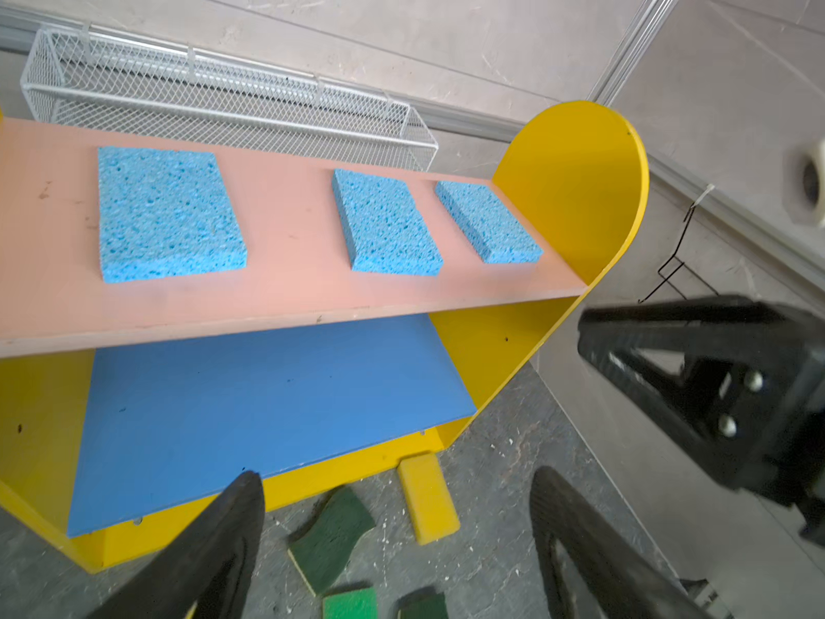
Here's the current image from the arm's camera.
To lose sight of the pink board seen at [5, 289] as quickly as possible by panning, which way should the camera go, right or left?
right

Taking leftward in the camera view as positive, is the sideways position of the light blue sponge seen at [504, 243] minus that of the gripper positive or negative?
negative

